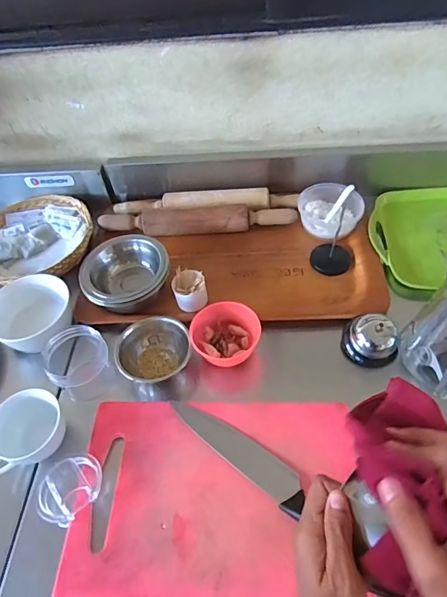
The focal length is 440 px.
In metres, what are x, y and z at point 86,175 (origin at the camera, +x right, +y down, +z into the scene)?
(-0.279, -0.251, 0.898)

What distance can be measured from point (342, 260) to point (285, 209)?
5.52 inches

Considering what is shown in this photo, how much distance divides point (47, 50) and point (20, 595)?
0.814 meters

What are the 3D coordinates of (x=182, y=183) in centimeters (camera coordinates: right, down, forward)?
(-8.3, -23.1, 89.1)

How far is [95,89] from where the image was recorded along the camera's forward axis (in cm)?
80.1

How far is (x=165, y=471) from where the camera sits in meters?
0.570

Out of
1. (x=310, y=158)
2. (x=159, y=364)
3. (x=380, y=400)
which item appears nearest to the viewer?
(x=380, y=400)

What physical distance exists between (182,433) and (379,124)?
0.646 meters

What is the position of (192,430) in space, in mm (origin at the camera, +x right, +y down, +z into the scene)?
(-42, 180, 600)

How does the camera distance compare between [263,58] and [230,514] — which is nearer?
[230,514]

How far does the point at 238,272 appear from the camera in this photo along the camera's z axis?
77.9 cm

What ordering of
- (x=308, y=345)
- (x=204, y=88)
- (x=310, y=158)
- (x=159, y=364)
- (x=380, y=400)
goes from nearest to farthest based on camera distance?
(x=380, y=400) → (x=159, y=364) → (x=204, y=88) → (x=310, y=158) → (x=308, y=345)

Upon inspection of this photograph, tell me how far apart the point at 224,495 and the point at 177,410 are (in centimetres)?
13.4

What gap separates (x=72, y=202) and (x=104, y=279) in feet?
0.899

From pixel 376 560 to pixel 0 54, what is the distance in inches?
36.39

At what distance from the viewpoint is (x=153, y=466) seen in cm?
57.6

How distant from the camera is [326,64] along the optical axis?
738mm

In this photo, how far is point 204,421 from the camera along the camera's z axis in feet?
1.997

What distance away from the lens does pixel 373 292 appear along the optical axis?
0.723 metres

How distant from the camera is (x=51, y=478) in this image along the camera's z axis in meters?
0.576

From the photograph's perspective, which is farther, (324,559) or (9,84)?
(9,84)

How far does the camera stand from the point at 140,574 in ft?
1.633
